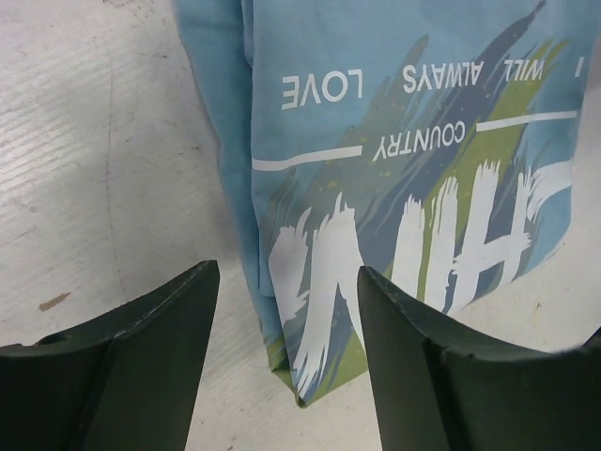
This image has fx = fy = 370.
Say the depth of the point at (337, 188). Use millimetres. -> 182
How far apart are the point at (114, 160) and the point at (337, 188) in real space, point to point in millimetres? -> 102
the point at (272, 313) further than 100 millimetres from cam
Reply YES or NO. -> YES
